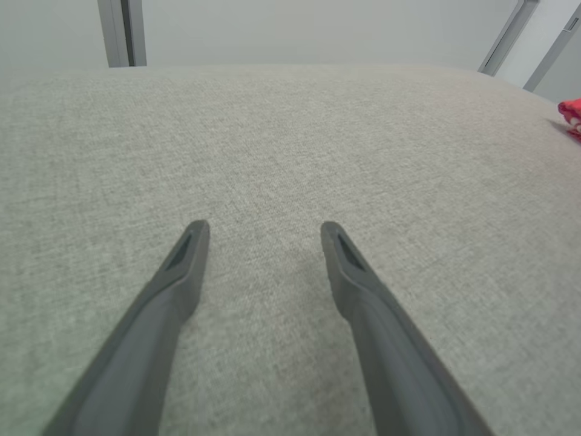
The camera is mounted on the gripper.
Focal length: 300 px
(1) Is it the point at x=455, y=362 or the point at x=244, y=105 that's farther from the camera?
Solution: the point at x=244, y=105
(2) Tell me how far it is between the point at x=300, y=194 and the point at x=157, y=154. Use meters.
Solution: 0.073 m
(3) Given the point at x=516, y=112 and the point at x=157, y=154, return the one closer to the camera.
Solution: the point at x=157, y=154
